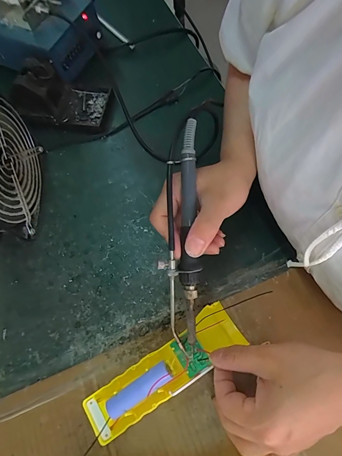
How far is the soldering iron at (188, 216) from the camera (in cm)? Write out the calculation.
Edge pixels: (188, 118), (188, 358)
True size parallel to the image plane ~ 21.5 cm
Size in pixels = 358 - 118 = 240 px
Focal length ~ 290 px
Distance from the camera = focal length * true size / size in pixels = 290 * 21.5 / 240 = 26.0 cm
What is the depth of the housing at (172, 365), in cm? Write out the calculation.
Edge pixels: (90, 422), (232, 321)
True size parallel to the image plane ~ 16.2 cm
Size in pixels = sqrt((232 - 90)**2 + (422 - 321)**2) = 174 px
Distance from the camera = focal length * true size / size in pixels = 290 * 16.2 / 174 = 27.0 cm
